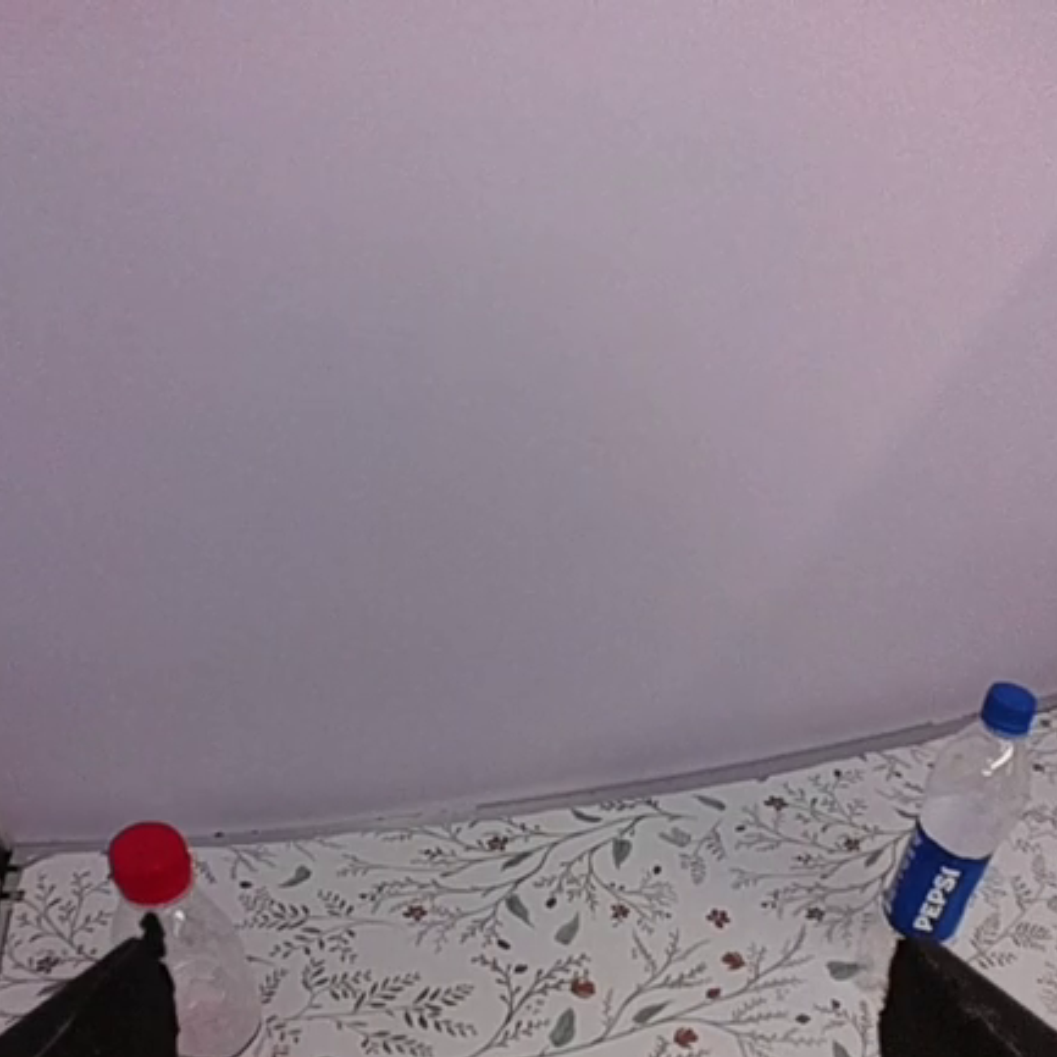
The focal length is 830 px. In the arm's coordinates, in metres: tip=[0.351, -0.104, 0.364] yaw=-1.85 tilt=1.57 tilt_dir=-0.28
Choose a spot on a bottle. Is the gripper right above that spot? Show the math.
Bottle: pixel (977, 792)
Spot straight below the gripper: below the picture
Offset right in the picture ≈ 0.260 m
Offset up in the picture ≈ 0.251 m
Picture right, in the arm's axes = (cos(yaw), sin(yaw)) = (cos(-1.85), sin(-1.85)) = (-0.276, -0.961)
Picture up, in the arm's axes = (-sin(yaw), cos(yaw)) = (0.961, -0.276)
Move = offset right × picture right + offset up × picture up = 0.260 × (-0.276, -0.961) + 0.251 × (0.961, -0.276) = (0.169, -0.319) m
Goal = tip + move = (0.351, -0.104) + (0.169, -0.319) = (0.520, -0.423) m
Length of the move = √(0.169² + (-0.319)²) = 0.361 m
Lined up (within 0.02 m)? 0.361 ≥ 0.02, so no
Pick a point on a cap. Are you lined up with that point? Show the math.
Cap: pixel (152, 865)
Spot straight below the gripper: below the picture
Offset right in the picture ≈ -0.133 m
Offset up in the picture ≈ 0.143 m
Picture right, in the arm's axes = (cos(yaw), sin(yaw)) = (cos(-1.85), sin(-1.85)) = (-0.276, -0.961)
Picture up, in the arm's axes = (-sin(yaw), cos(yaw)) = (0.961, -0.276)
Move = offset right × picture right + offset up × picture up = -0.133 × (-0.276, -0.961) + 0.143 × (0.961, -0.276) = (0.174, 0.088) m
Goal = tip + move = (0.351, -0.104) + (0.174, 0.088) = (0.525, -0.016) m
Length of the move = √(0.174² + 0.088²) = 0.195 m
Lined up (within 0.02 m)? 0.195 ≥ 0.02, so no
